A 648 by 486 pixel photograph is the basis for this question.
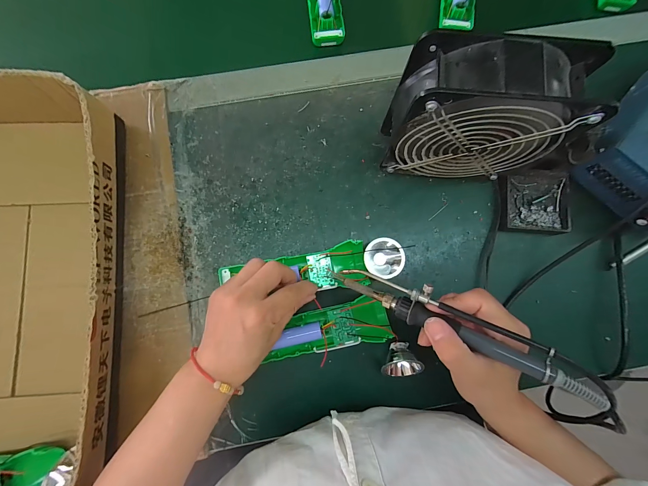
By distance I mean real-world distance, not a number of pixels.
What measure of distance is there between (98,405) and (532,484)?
353mm

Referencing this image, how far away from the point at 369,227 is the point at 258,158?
156 mm

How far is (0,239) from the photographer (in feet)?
1.15

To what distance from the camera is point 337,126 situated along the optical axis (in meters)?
0.34

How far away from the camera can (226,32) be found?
1.670ft

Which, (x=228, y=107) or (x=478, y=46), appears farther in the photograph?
(x=228, y=107)

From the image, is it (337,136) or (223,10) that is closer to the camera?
(337,136)

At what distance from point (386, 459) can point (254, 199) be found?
0.28 metres

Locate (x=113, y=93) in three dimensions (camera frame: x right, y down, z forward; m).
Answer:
(-0.246, -0.175, 0.327)

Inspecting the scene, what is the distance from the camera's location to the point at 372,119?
0.34 meters

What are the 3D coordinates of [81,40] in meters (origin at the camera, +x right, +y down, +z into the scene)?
(-0.368, -0.306, 0.424)

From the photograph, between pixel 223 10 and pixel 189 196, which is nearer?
pixel 189 196

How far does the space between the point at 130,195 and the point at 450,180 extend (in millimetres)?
372

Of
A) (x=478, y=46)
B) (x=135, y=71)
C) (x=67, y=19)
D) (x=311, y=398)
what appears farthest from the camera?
(x=135, y=71)

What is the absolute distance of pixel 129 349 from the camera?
11.99 inches

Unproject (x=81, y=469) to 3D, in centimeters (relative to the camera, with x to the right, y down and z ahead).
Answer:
(-19.5, 18.3, 22.5)

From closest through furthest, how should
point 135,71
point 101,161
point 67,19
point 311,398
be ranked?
point 101,161, point 311,398, point 67,19, point 135,71

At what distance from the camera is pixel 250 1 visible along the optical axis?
487 mm

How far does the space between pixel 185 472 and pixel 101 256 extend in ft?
0.67

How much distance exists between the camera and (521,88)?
0.621ft

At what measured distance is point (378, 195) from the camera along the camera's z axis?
1.095 ft

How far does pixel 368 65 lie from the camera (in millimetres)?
336

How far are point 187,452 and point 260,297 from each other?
13.1 cm
